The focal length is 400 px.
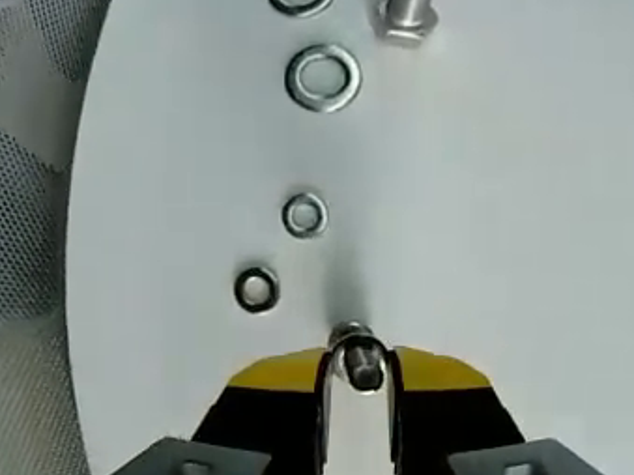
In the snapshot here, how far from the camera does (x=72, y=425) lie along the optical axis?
187 mm

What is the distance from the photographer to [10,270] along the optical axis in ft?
0.563

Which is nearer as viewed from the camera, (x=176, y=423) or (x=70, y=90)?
(x=176, y=423)

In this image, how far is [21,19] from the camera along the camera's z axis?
161 millimetres

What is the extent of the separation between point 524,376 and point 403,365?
0.337 feet

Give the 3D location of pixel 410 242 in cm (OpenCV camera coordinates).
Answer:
(4.0, 0.2, 16.7)

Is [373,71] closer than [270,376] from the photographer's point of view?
No

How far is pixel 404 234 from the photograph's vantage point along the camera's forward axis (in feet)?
0.550

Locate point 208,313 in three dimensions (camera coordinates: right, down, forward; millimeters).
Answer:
(-47, 34, 167)

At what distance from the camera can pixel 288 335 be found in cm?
16.5

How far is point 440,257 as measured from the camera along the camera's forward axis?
0.546 ft

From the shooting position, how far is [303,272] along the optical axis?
0.167m

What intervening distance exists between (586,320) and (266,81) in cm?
19.7

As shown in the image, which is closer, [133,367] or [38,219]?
[133,367]

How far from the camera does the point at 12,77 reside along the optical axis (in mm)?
166

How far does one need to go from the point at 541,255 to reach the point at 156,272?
177 mm

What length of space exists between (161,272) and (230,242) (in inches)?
1.40

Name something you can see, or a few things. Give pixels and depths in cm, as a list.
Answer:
- large silver washer [322, 77]: 17.5 cm
- small silver washer [305, 215]: 17.0 cm
- white tabletop [614, 195]: 16.7 cm
- small dark washer [257, 287]: 16.7 cm
